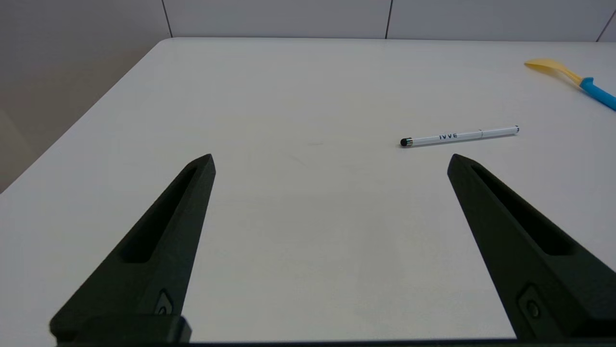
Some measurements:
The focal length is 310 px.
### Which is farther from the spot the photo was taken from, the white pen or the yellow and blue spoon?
The yellow and blue spoon.

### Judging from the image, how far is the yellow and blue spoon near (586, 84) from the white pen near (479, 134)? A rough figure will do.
23 cm.

